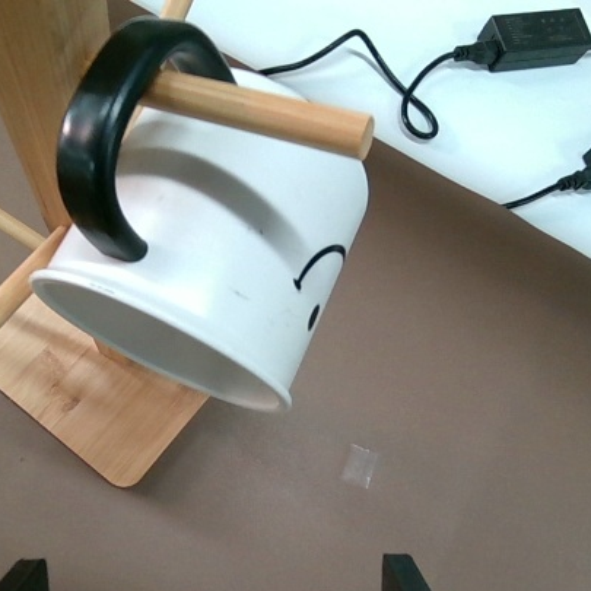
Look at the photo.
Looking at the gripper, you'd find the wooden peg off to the right in this shot.
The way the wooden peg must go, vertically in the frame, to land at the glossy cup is down.
